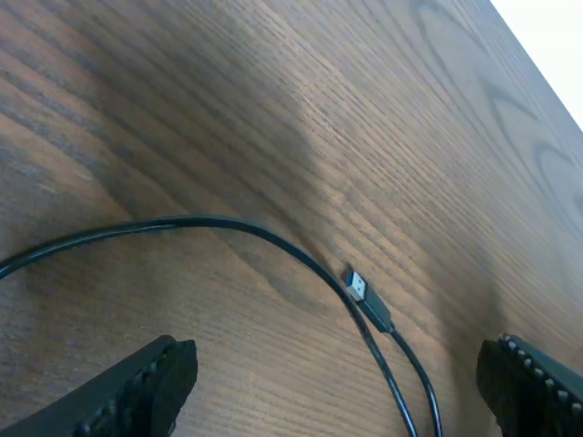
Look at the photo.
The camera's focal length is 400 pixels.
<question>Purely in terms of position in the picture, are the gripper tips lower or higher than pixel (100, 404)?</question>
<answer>Higher</answer>
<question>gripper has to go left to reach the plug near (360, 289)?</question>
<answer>Nope</answer>
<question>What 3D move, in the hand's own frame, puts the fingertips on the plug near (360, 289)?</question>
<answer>1.1 cm right, 5.9 cm down and 10.9 cm forward</answer>
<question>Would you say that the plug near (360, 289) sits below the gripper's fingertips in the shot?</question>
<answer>Nope</answer>
